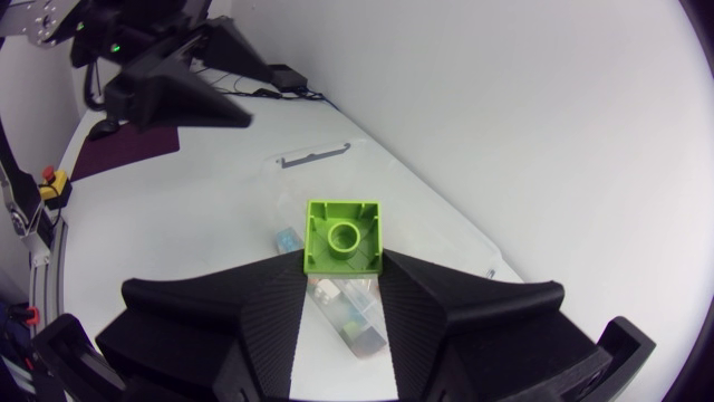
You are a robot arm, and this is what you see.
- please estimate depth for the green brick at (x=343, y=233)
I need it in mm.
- About 106 mm.
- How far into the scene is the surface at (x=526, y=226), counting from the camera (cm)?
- About 47.0 cm.
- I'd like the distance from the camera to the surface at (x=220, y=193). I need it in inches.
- About 18.6 in.
